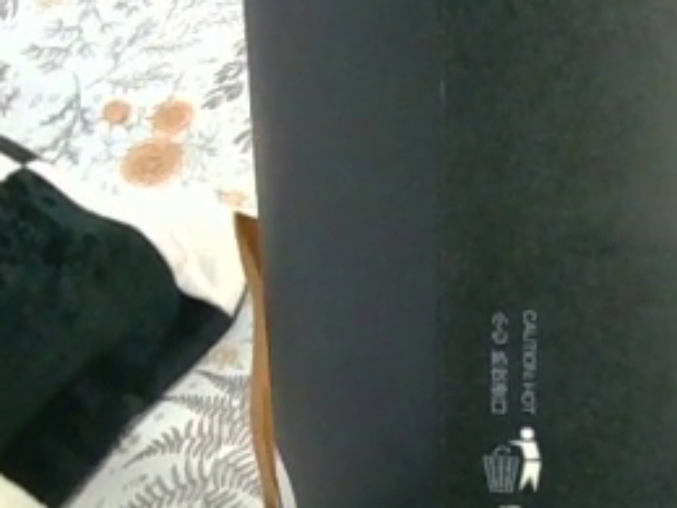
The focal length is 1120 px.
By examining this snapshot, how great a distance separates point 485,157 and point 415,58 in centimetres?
1.0

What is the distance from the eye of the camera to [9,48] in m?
0.871

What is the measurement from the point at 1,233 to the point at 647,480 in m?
0.547

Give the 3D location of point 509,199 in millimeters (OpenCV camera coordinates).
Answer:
(15, -5, 95)

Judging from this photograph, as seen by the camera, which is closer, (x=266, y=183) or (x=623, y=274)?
(x=623, y=274)

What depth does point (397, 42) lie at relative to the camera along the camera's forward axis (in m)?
0.098

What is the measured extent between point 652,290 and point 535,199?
0.013 metres

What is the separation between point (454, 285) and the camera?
98 millimetres

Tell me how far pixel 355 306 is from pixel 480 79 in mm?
24

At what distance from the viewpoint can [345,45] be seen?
0.102m

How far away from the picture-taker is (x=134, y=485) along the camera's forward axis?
63.8 cm

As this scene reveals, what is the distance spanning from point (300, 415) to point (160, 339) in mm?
563

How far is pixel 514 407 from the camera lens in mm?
97

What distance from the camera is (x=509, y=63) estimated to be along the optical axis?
93 mm

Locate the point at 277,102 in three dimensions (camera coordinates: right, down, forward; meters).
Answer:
(-0.005, -0.014, 0.112)

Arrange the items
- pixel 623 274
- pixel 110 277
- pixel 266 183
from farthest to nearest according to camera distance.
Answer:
pixel 110 277
pixel 266 183
pixel 623 274

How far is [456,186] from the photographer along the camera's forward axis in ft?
0.317

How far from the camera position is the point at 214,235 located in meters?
0.713

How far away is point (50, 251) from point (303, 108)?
0.531 meters

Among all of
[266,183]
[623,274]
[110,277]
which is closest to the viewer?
[623,274]

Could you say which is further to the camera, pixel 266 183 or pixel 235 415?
pixel 235 415

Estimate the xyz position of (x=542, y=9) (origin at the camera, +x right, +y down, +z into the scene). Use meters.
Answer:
(0.017, -0.020, 0.092)

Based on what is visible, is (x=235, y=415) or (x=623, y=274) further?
(x=235, y=415)
